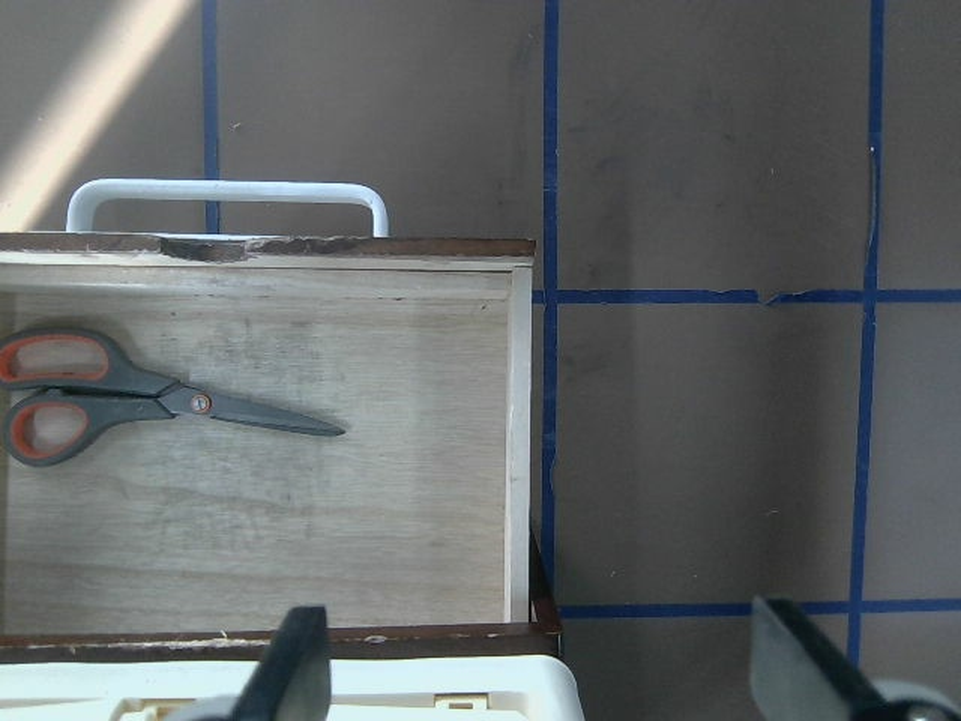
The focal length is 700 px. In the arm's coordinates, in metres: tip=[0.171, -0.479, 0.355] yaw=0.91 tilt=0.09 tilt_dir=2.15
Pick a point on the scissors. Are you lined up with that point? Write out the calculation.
Scissors: pixel (95, 391)
Where the gripper would land: (496, 458)
Error right in the image ≈ -0.223 m
Error up in the image ≈ 0.042 m
Image right, in the arm's axes = (cos(yaw), sin(yaw)) = (cos(0.91), sin(0.91)) = (0.614, 0.790)
Image up, in the arm's axes = (-sin(yaw), cos(yaw)) = (-0.790, 0.614)
Move = error right × image right + error up × image up = -0.223 × (0.614, 0.790) + 0.042 × (-0.790, 0.614) = (-0.170, -0.150) m
New position = tip + move = (0.171, -0.479) + (-0.170, -0.150) = (0.001, -0.629) m
Distance to move = √((-0.170)² + (-0.150)²) = 0.227 m
Lined up (within 0.02 m)? 0.227 ≥ 0.02, so no
